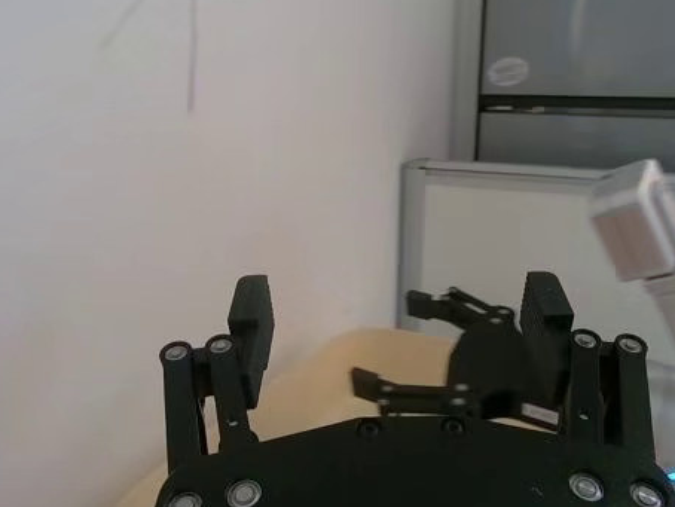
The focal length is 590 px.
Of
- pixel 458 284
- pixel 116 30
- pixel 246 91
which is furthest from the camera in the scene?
pixel 458 284

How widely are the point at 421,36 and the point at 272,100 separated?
368 mm

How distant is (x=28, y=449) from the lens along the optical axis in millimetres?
358

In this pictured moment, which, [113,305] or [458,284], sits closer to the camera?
[113,305]

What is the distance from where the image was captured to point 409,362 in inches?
25.24

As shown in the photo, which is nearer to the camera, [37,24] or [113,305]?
[37,24]

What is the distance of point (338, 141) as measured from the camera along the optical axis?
0.647 m

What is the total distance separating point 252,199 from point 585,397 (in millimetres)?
421

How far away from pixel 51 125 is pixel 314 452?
29.8 centimetres

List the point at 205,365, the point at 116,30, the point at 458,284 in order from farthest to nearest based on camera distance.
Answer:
the point at 458,284, the point at 116,30, the point at 205,365

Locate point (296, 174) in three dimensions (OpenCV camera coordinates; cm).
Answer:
(-4.0, -7.8, 58.5)

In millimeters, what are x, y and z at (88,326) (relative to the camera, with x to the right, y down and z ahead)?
(-161, 47, 391)

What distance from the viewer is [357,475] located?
111 millimetres

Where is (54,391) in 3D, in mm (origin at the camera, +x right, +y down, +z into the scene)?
(-174, 85, 372)

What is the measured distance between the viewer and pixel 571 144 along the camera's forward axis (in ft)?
3.078

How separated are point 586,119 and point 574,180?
24.3 centimetres

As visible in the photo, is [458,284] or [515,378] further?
[458,284]

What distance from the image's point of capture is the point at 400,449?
0.380ft

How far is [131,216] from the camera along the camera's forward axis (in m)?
0.414

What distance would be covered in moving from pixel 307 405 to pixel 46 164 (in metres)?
0.344

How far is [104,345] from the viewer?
16.01 inches

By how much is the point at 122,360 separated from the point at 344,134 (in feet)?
1.148

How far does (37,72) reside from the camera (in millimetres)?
328
